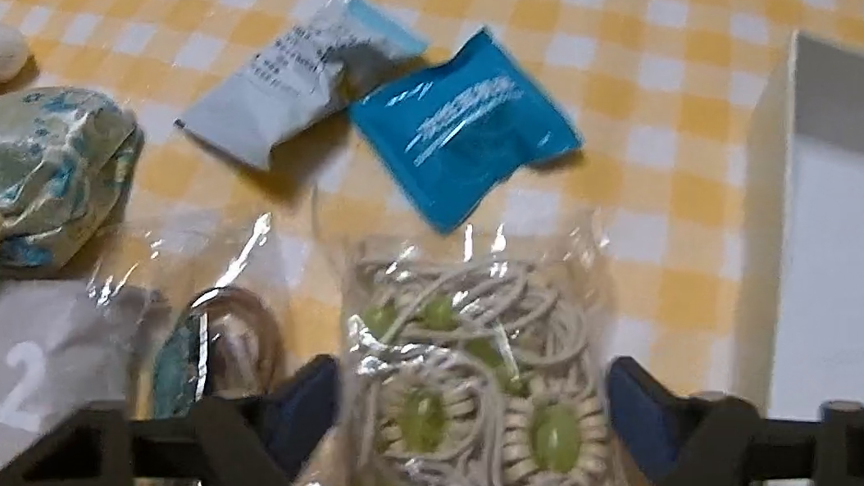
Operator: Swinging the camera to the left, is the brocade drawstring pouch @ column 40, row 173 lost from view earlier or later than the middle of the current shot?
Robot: later
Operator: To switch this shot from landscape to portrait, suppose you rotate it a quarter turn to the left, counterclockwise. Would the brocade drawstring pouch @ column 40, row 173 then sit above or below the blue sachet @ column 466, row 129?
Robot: below
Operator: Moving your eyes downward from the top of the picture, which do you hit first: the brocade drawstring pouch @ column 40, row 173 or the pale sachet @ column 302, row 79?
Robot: the pale sachet
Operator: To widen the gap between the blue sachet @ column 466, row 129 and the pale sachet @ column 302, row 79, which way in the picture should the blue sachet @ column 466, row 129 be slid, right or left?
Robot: right
